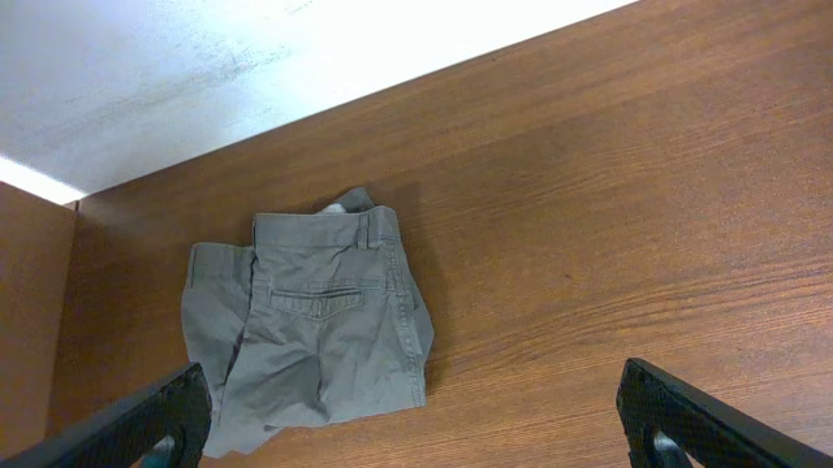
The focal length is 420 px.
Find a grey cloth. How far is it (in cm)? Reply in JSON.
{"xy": [307, 329], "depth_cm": 48.4}
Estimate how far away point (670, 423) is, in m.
0.077
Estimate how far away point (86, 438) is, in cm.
6.2
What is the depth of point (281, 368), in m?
0.461
